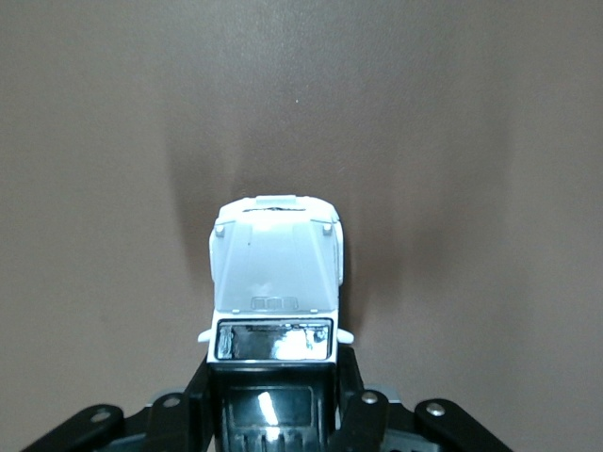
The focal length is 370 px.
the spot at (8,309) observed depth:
17.0cm
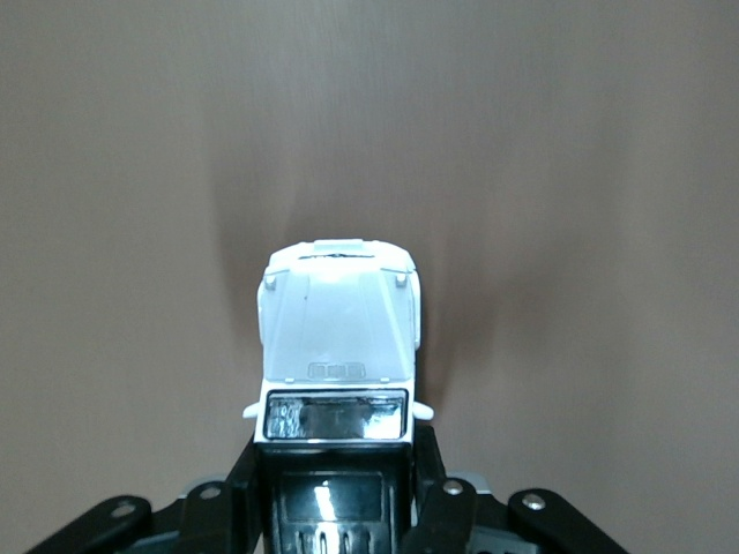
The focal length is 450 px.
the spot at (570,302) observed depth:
15.8cm
